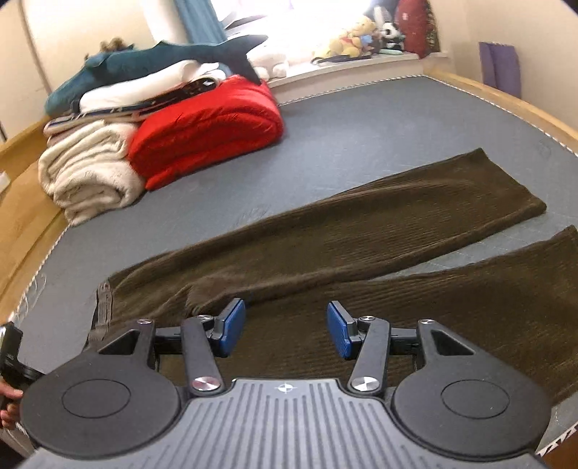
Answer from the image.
Determine the additional camera distance of the cream blanket near [87, 173] over the waistband near [103, 310].
Answer: 0.389 m, approximately.
Estimate the distance that separates the waistband near [103, 310] and the cream blanket near [87, 173].
Answer: Estimated: 0.729 m.
What is the Euclidean distance between the blue plush shark near [145, 61] and the grey mattress near [361, 119]?
Answer: Looks like 0.942 m.
Looking at this photo, what's the depth of the blue plush shark near [145, 61]?
Answer: Looks like 0.864 m.
